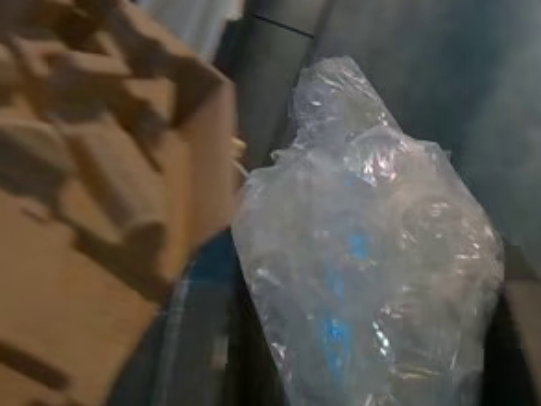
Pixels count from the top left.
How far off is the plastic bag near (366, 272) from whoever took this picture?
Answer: approximately 78mm
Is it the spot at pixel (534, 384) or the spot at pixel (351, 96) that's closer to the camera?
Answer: the spot at pixel (534, 384)
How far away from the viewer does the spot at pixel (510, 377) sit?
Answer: approximately 71mm
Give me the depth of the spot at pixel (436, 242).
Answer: approximately 80mm
